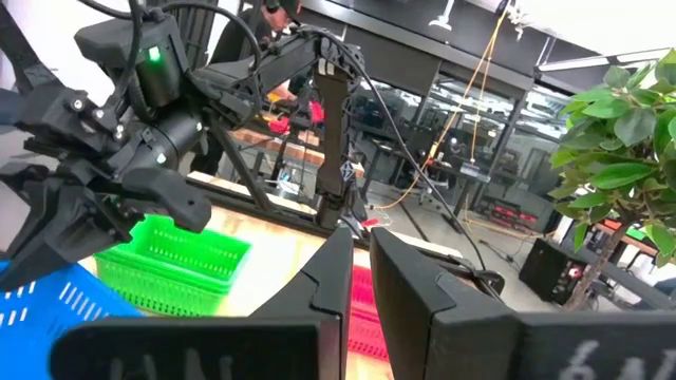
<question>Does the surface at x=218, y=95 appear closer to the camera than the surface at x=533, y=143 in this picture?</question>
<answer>yes</answer>
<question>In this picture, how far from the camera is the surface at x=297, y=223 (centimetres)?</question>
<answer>78</answer>
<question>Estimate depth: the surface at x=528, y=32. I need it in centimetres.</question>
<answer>346</answer>
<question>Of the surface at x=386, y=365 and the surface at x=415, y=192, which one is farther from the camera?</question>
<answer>surface at x=415, y=192</answer>
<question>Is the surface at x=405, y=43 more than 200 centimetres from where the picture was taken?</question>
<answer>yes</answer>
